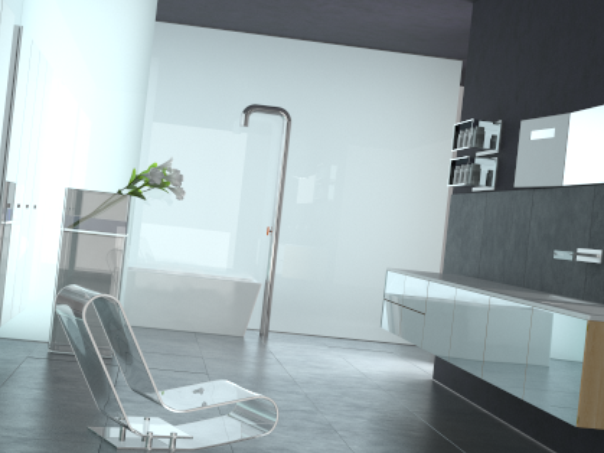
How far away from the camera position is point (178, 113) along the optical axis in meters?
16.3

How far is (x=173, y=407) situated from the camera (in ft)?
24.5

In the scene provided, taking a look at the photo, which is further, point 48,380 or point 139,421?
point 48,380

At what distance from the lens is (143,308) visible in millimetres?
15082

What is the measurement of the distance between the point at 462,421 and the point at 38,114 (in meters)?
4.38

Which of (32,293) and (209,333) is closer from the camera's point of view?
(32,293)

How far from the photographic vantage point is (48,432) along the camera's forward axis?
7579 millimetres

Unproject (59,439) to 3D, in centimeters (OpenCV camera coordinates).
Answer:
(-139, 122, 738)

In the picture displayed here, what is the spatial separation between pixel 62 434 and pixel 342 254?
30.3 ft

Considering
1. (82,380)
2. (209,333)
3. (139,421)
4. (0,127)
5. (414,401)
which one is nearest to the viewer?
(139,421)

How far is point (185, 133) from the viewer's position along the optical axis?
1630 cm

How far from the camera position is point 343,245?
16.5 metres

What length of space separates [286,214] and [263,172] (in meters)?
0.61

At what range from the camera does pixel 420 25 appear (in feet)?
47.3

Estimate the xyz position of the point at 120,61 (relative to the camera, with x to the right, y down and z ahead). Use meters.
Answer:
(-1.76, -1.60, 12.40)

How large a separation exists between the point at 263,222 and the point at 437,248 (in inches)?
91.0

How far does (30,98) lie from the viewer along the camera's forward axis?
1019 centimetres

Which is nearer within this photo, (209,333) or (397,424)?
(397,424)

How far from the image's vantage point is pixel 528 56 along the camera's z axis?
10570 mm

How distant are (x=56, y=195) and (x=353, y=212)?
5.18m

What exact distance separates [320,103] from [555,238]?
299 inches

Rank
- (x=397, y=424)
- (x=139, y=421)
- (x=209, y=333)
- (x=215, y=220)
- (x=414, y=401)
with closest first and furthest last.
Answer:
(x=139, y=421) < (x=397, y=424) < (x=414, y=401) < (x=209, y=333) < (x=215, y=220)

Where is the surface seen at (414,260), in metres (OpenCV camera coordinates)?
(1.47, 0.44, 16.65)
